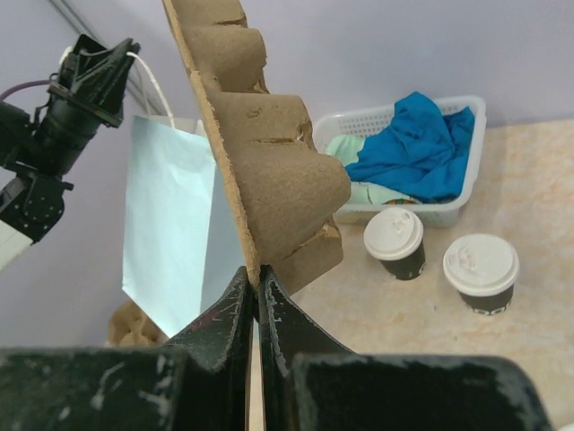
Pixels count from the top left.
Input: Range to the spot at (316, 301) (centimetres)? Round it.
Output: 73 cm
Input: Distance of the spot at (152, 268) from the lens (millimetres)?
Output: 508 mm
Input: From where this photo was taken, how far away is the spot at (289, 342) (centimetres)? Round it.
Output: 8 cm
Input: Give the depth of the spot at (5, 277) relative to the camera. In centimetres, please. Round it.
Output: 79 cm
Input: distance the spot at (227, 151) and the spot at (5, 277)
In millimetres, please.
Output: 880 mm
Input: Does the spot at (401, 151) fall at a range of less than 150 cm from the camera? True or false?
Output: true
